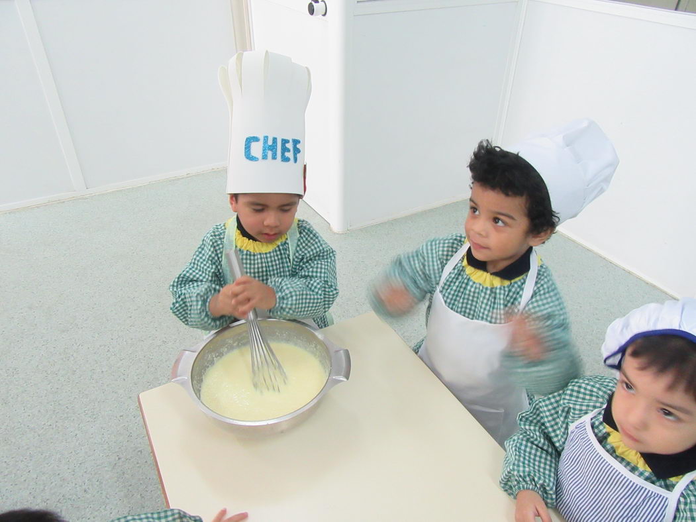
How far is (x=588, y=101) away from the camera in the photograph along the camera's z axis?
1.79m

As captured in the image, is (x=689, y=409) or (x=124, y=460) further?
(x=124, y=460)

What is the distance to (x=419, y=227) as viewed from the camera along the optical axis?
2.06m

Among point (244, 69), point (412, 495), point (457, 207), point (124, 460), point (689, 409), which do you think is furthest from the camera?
point (457, 207)

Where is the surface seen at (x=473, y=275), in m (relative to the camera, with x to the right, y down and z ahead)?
(0.21, 0.03, 0.81)

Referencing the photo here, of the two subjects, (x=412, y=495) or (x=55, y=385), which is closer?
(x=412, y=495)

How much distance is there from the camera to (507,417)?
933mm

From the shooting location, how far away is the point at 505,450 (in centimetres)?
66

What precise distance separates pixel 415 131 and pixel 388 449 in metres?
1.53

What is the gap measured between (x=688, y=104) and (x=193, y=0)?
2025 millimetres

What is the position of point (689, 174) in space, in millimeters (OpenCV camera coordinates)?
(1126, -285, 1573)

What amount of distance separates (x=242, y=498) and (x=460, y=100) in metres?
1.80

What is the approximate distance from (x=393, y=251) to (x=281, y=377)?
4.09 feet

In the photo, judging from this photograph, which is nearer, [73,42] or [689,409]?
[689,409]

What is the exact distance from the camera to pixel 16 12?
1.85 meters

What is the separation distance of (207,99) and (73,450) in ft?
5.74

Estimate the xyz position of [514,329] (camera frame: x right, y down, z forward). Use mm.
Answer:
(270, 111, 773)

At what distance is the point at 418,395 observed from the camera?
72 cm

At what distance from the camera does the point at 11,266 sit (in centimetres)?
180

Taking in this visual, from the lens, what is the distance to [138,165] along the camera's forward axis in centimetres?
234

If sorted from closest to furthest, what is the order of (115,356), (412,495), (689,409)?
1. (689,409)
2. (412,495)
3. (115,356)

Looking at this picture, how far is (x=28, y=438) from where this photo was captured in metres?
1.20

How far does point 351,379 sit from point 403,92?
1.37 metres
